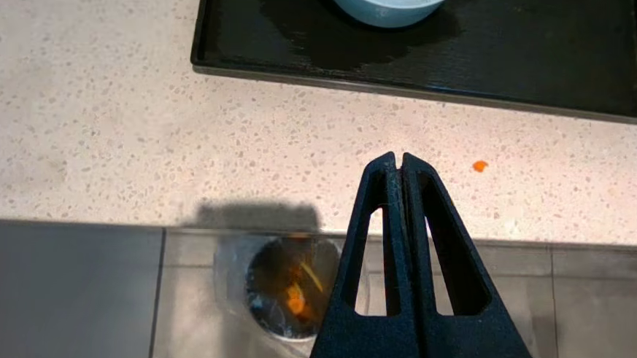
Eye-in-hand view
For the point at <249, 106> and the point at <565, 294>, whose distance to the camera is larger? Answer in JSON. Answer: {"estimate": "point at <565, 294>"}
Can you tell if the point at <320, 75> is more than 170 millimeters away from the camera? Answer in JSON. Answer: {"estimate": true}
Which sits in front relative to the camera, the point at <198, 76> or the point at <548, 349>? Answer in JSON. Answer: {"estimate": "point at <198, 76>"}
What's the camera depth reading for the point at <554, 238> (mm)? Answer in JSON. Answer: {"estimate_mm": 344}
How far off is the point at <292, 297> from whoever took this picture (mm)? Answer in JSON. Answer: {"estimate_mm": 903}
